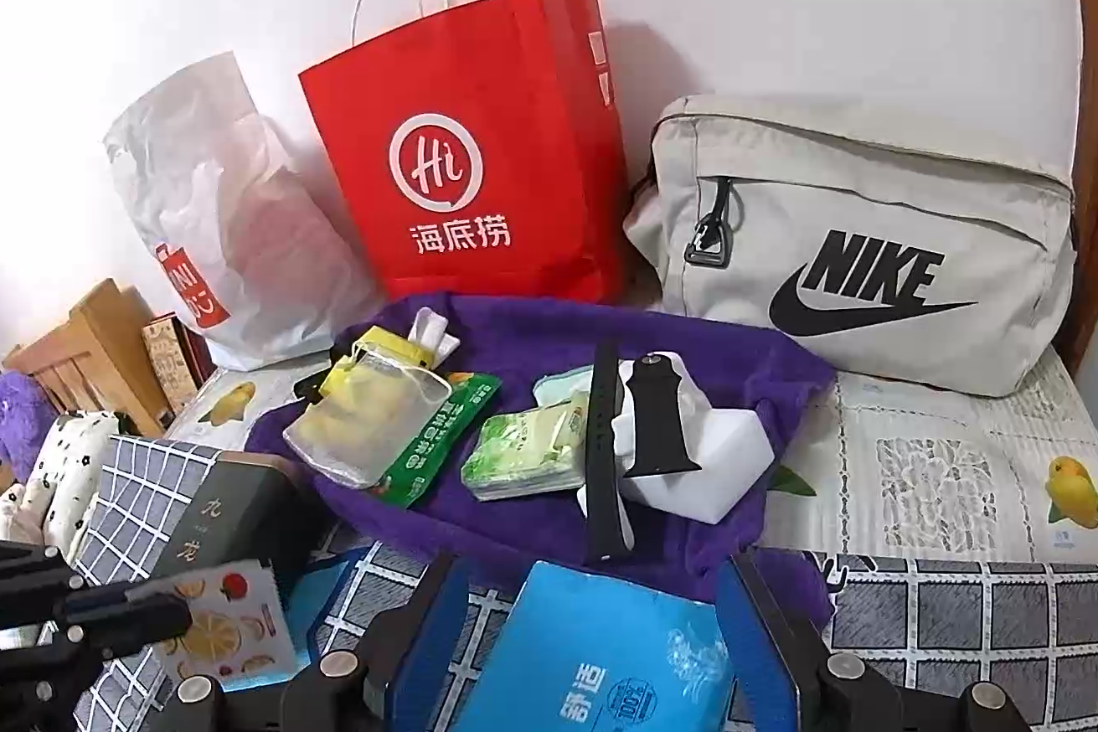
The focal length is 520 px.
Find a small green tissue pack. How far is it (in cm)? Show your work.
Location: (522, 452)
Endpoints: (521, 412), (531, 495)
Apparent size = √((531 - 521)² + (495 - 412)²) = 84 px
Real size ≈ 4.8 cm
Distance from the camera = focal length · real size / apparent size = 520 · 4.8 / 84 = 29.7 cm
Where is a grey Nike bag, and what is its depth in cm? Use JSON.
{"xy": [867, 248], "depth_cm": 28.1}
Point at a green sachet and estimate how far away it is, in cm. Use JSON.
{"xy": [435, 448], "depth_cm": 33.1}
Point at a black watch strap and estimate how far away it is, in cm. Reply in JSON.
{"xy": [656, 414], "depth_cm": 24.0}
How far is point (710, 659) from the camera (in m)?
0.167
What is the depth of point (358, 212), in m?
0.405
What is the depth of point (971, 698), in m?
0.060
